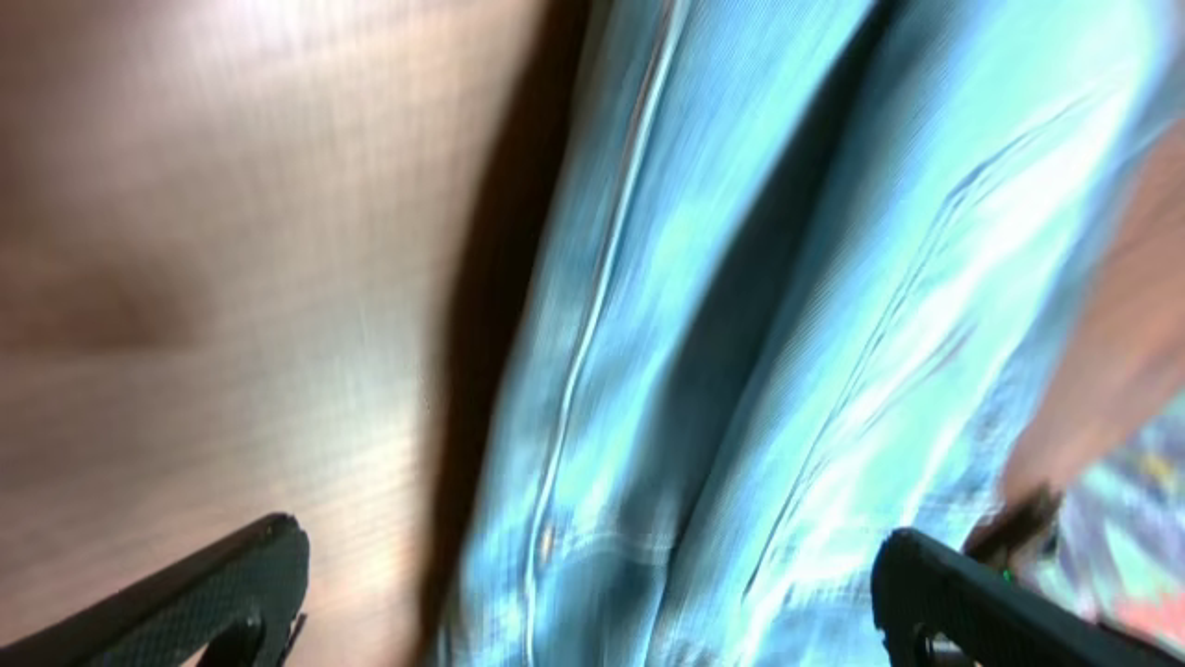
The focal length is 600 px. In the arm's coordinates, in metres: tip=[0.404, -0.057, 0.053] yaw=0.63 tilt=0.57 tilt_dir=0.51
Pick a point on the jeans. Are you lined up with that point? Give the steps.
Jeans: at (845, 178)
Spot straight below the gripper: (449, 368)
Gap right in the image: about 0.086 m
Gap up in the image: about 0.040 m
Image right, in the arm's axes = (cos(yaw), sin(yaw)) = (cos(0.63), sin(0.63)) = (0.808, 0.589)
Image up, in the arm's axes = (-sin(yaw), cos(yaw)) = (-0.589, 0.808)
Move = gap right * image right + gap up * image up = 0.086 * (0.808, 0.589) + 0.040 * (-0.589, 0.808) = (0.046, 0.083) m
Target = tip + move = (0.404, -0.057) + (0.046, 0.083) = (0.450, 0.026) m
Distance to move = sqrt(0.046^2 + 0.083^2) = 0.095 m
Lined up (within 0.02 m)? 0.095 >= 0.02, so no
